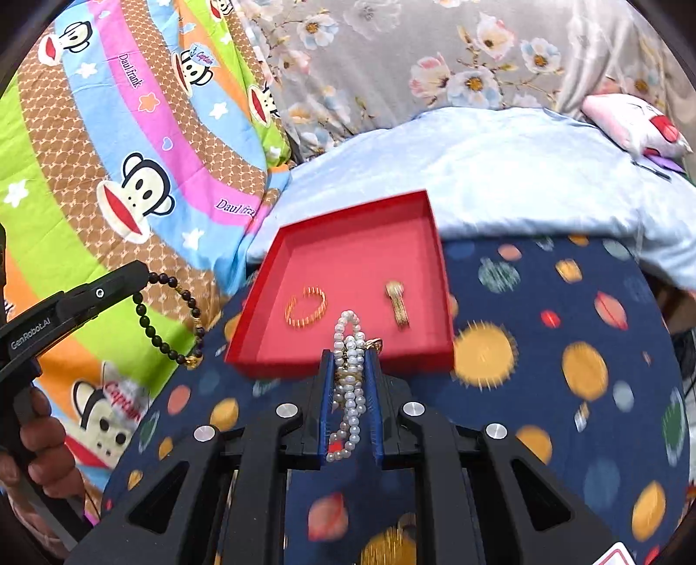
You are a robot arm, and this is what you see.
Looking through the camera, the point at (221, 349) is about 368 millimeters away.
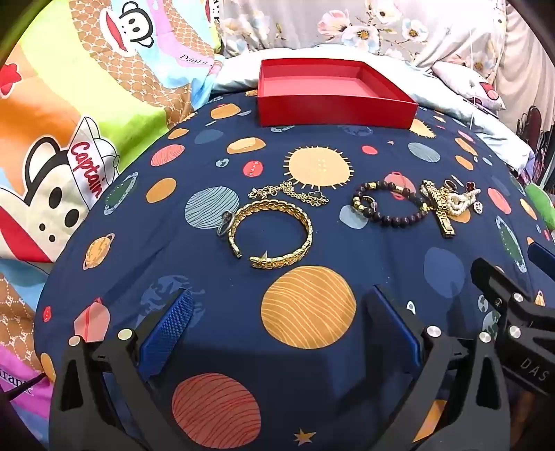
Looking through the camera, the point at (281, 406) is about 78 millimeters away.
